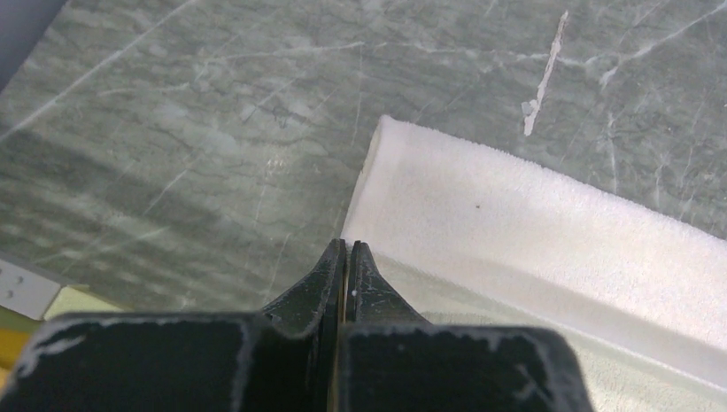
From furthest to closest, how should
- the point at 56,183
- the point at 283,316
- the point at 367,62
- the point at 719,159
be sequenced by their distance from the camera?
the point at 719,159, the point at 367,62, the point at 56,183, the point at 283,316

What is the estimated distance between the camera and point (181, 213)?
201 mm

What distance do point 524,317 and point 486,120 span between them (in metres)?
0.121

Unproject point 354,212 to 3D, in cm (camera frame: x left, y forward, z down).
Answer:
(0.5, 21.0, 0.3)

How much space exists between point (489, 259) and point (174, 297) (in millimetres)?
167

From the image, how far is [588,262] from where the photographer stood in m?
0.217

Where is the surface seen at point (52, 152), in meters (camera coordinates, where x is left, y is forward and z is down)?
(0.161, 0.198, -0.028)

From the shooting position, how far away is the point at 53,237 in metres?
0.190

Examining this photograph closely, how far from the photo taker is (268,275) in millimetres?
202

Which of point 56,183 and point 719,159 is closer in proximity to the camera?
point 56,183

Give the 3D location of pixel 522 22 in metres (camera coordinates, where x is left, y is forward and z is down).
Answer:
(-0.110, 0.261, -0.127)

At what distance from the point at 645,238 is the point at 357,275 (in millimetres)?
207

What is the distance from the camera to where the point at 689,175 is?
0.256 meters

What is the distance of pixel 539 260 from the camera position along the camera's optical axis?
214 millimetres

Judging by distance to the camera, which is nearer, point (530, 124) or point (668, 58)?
point (530, 124)

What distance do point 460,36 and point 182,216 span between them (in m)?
0.204

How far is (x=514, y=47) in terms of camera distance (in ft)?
0.838

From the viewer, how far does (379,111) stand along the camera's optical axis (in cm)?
23.1

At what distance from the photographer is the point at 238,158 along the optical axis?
0.212 m

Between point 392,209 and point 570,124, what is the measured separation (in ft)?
0.455

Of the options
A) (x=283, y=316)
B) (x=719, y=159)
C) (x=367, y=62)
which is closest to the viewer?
(x=283, y=316)

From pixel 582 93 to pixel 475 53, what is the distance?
7.9 centimetres

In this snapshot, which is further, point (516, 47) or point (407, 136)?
point (516, 47)
